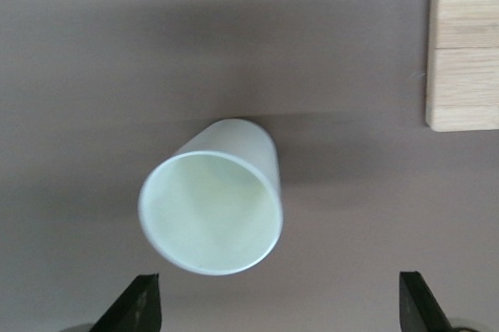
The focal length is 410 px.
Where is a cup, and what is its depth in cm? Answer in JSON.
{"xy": [228, 172], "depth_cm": 28.9}
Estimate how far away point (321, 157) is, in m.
0.29
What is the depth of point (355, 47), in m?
0.26
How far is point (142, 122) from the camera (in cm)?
28.1
